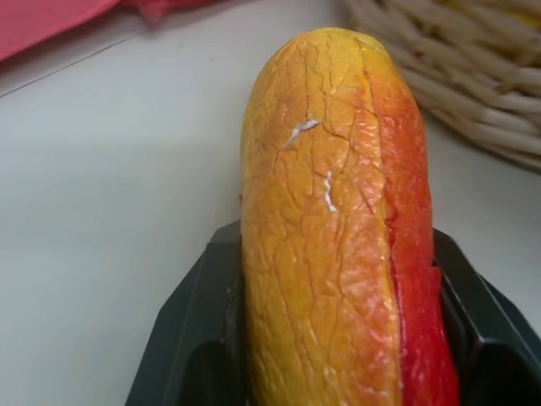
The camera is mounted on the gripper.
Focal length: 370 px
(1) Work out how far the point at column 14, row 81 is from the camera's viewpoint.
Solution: Approximately 15.0 centimetres
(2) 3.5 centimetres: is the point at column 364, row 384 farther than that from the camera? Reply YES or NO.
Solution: YES
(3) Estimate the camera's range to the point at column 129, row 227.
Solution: Approximately 11.2 centimetres
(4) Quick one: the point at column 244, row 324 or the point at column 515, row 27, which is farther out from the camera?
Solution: The point at column 515, row 27
